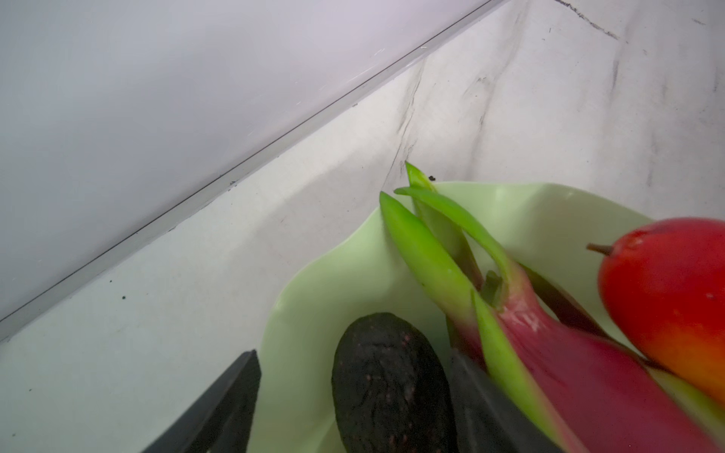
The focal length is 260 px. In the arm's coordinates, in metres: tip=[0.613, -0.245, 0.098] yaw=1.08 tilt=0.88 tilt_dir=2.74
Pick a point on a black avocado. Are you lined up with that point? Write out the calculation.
Black avocado: at (388, 384)
Where the gripper would land if it went straight down: (358, 367)
Error right in the picture: about 0.012 m
Error up in the picture: about -0.005 m
Picture right, in the arm's axes = (cos(yaw), sin(yaw)) = (cos(1.08), sin(1.08)) = (0.471, 0.882)
Picture up, in the arm's axes = (-sin(yaw), cos(yaw)) = (-0.882, 0.471)
Move = error right * picture right + error up * picture up = 0.012 * (0.471, 0.882) + (-0.005) * (-0.882, 0.471) = (0.010, 0.008) m
Goal = tip + move = (0.613, -0.245) + (0.010, 0.008) = (0.623, -0.237) m
Distance to move = sqrt(0.010^2 + 0.008^2) = 0.013 m
Lined up (within 0.02 m)? 0.013 < 0.02, so yes
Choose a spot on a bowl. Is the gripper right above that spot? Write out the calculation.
Bowl: at (313, 298)
Where the gripper would land if it went straight down: (358, 367)
Error right in the picture: about -0.020 m
Error up in the picture: about 0.027 m
Picture right, in the arm's axes = (cos(yaw), sin(yaw)) = (cos(1.08), sin(1.08)) = (0.471, 0.882)
Picture up, in the arm's axes = (-sin(yaw), cos(yaw)) = (-0.882, 0.471)
Move = error right * picture right + error up * picture up = -0.020 * (0.471, 0.882) + 0.027 * (-0.882, 0.471) = (-0.033, -0.005) m
Goal = tip + move = (0.613, -0.245) + (-0.033, -0.005) = (0.580, -0.250) m
Distance to move = sqrt((-0.033)^2 + (-0.005)^2) = 0.033 m
Lined up (within 0.02 m)? 0.033 >= 0.02, so no
